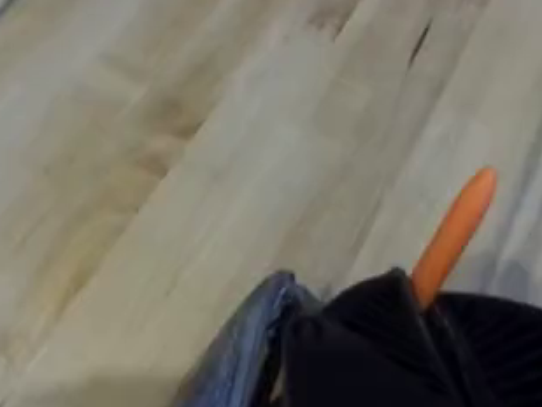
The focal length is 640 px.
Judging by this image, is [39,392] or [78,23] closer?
[39,392]

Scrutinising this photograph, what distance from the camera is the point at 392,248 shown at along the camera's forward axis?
434mm

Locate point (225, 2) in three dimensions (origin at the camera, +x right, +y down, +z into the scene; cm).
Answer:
(-3.5, -15.4, 50.5)

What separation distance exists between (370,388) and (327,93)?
362 millimetres

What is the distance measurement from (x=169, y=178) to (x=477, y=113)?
0.796 ft

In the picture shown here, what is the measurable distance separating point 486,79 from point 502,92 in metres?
0.016

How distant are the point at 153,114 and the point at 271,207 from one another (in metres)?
0.106

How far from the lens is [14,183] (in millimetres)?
413

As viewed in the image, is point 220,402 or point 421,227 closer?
point 220,402

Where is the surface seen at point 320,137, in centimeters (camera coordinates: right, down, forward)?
(3.5, -4.7, 46.4)

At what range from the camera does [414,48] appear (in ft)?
1.689

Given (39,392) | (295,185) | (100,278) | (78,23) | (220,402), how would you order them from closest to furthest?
(220,402), (39,392), (100,278), (295,185), (78,23)

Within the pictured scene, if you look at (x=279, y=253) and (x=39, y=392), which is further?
(x=279, y=253)

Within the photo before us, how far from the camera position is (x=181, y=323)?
1.274 feet

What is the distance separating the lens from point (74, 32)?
472mm

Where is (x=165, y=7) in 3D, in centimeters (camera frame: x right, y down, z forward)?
(-7.9, -14.7, 49.4)

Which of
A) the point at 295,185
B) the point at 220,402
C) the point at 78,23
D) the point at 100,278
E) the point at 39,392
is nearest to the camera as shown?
the point at 220,402

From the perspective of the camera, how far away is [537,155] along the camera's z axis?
1.602 feet

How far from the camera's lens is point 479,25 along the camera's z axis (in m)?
0.536

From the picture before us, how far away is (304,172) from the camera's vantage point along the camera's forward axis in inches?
17.66

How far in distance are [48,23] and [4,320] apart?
221 millimetres

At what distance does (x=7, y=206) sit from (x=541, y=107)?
0.401 meters

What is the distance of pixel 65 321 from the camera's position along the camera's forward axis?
37.8cm
